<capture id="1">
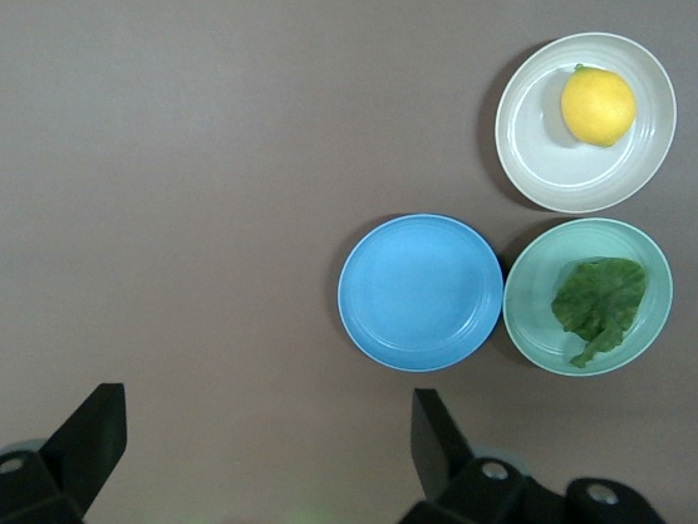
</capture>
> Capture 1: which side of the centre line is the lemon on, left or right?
Right
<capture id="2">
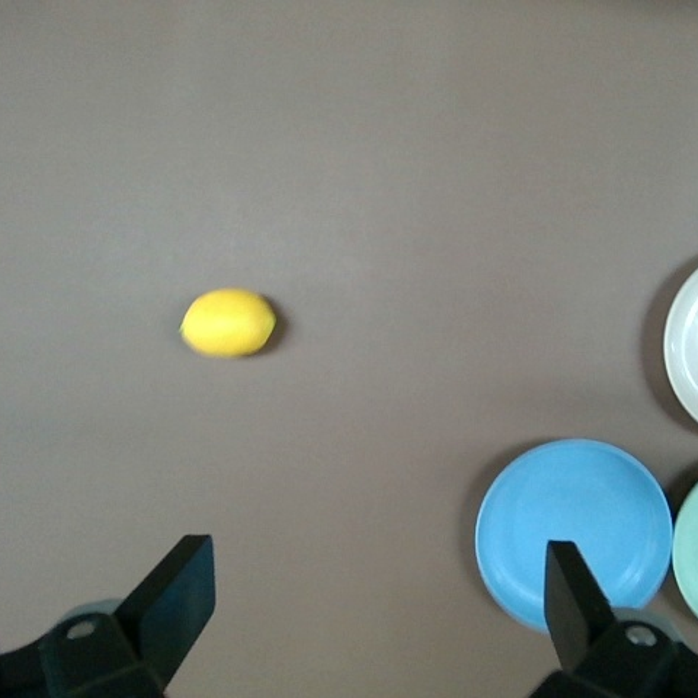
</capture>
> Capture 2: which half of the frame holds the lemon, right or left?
Left
